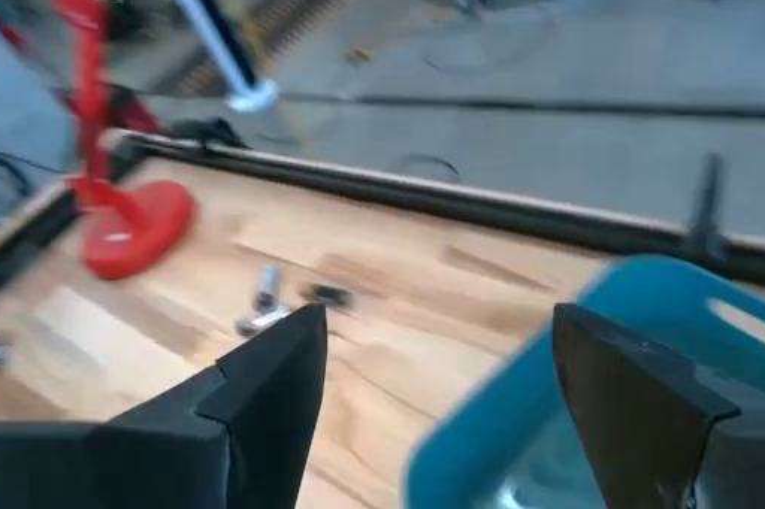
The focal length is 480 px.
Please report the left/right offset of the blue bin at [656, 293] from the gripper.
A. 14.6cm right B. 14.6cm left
A.
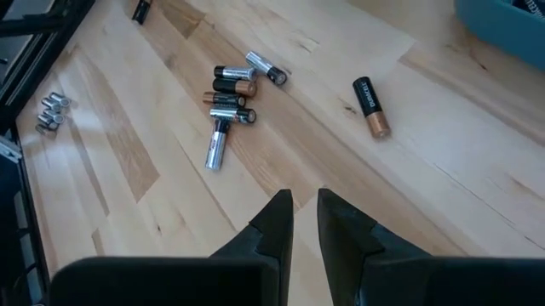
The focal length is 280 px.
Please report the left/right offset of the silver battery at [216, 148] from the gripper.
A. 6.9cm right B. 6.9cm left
B.
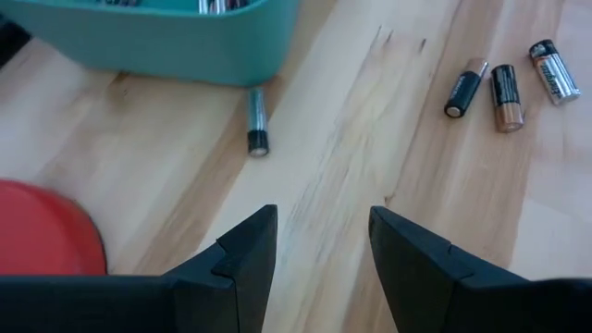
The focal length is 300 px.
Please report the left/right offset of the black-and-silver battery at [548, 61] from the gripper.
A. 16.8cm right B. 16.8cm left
A.
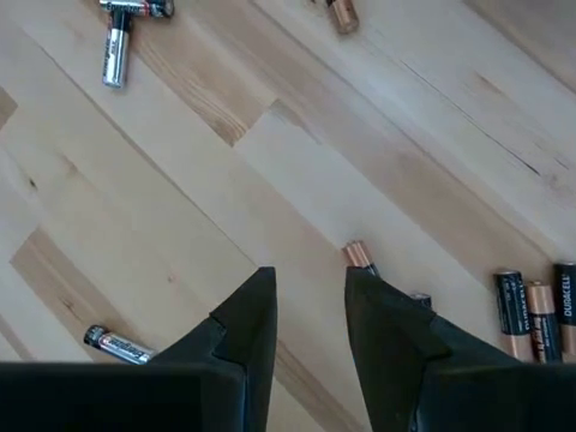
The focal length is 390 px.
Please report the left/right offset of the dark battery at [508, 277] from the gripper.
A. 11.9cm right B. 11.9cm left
A.
